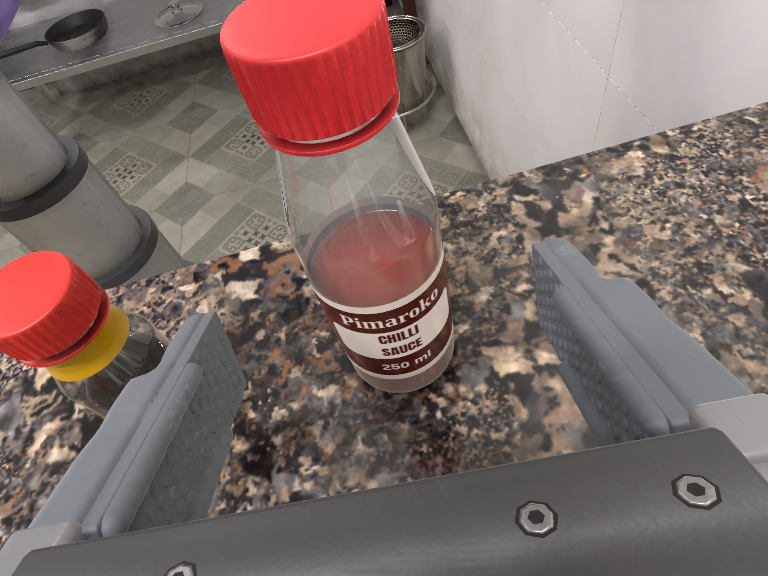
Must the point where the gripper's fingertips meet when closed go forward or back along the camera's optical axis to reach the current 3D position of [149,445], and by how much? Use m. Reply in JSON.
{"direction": "back", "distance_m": 0.052}

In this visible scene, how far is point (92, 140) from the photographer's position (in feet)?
6.943

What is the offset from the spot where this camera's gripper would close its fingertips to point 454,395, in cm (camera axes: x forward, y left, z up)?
(8.5, -3.5, -4.3)

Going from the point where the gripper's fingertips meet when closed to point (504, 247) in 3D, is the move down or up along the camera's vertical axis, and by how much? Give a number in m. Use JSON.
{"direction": "up", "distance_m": 0.032}

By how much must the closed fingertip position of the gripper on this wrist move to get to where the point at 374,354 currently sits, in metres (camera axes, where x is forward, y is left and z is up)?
(0.054, 0.003, -0.019)

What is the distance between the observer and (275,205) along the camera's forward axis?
168.4 centimetres

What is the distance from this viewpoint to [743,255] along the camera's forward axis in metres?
0.253

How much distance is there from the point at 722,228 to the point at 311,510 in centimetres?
28.2

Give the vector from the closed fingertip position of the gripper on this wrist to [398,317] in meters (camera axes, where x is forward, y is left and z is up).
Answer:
(0.031, -0.007, -0.002)

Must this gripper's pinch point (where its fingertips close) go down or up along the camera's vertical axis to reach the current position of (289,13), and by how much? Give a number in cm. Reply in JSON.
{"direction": "up", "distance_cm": 7.5}

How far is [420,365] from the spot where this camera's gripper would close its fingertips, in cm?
7.4

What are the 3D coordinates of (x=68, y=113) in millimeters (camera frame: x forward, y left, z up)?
(2282, 1447, 800)

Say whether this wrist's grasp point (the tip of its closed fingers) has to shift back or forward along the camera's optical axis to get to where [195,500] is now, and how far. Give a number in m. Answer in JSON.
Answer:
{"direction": "back", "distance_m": 0.038}

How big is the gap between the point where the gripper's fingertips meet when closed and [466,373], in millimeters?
105

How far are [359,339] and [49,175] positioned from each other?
0.489 meters

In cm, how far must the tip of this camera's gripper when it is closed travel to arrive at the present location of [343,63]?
7.3

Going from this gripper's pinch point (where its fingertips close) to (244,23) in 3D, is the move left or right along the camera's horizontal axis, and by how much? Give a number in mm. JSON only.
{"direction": "left", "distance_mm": 33}

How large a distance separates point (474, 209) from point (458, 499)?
257 millimetres

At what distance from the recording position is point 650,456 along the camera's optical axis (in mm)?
61

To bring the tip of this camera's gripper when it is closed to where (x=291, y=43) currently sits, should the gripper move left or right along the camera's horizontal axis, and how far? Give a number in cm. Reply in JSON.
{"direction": "left", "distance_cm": 2.0}
